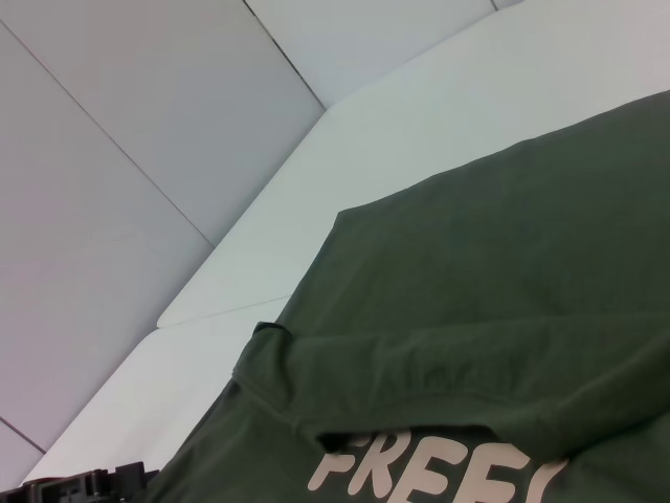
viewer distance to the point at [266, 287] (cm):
75.5
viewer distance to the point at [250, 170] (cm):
114.0
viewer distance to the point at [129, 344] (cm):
92.6
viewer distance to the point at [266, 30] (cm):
120.8
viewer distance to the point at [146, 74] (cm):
102.7
